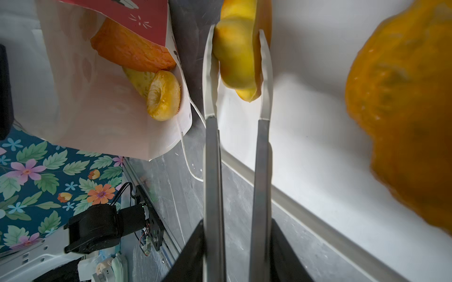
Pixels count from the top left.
Input: If a scanner bar swept this photo starting at its right side, which would it pass over sooner, the yellow ridged pastry located at <163, 94> or the rough yellow toy pastry located at <399, 81>?
Output: the rough yellow toy pastry
Input: Flicking between left and right images of a stereo camera here, which would appear to jump less: the rough yellow toy pastry located at <399, 81> or the yellow ridged pastry located at <163, 94>?
Output: the yellow ridged pastry
Input: With pixel x growing to the right, is the yellow ridged pastry located at <163, 94>'s x-coordinate larger or smaller than the gripper's in the camera image?
Output: smaller
Input: Between saying the rough yellow toy pastry located at <399, 81> is on the photo's right and saying it is on the photo's left, which is accurate, the first or the second?
Output: the first
